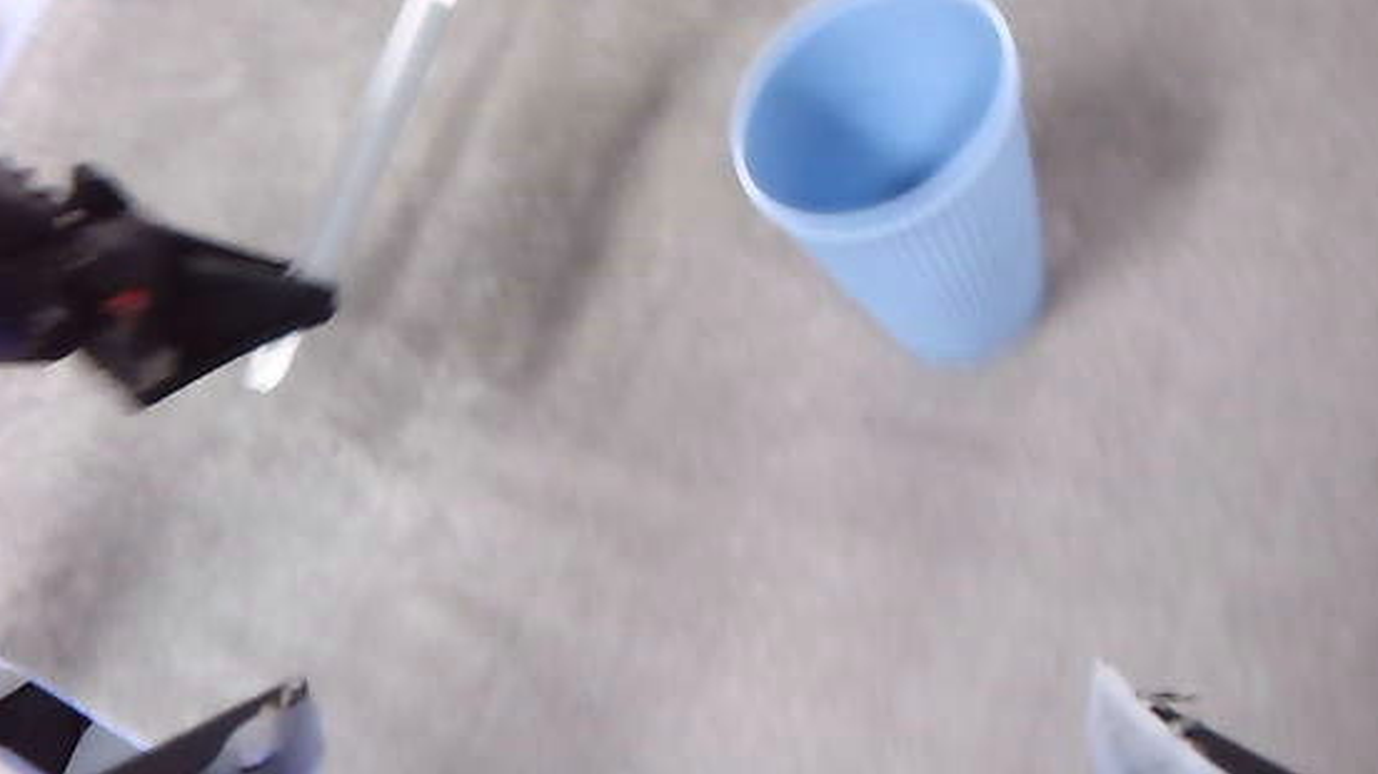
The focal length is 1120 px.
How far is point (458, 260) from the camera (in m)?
0.53
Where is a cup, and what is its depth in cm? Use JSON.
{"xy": [897, 161], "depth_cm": 38.4}
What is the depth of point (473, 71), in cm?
57.2
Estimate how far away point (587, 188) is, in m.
0.51
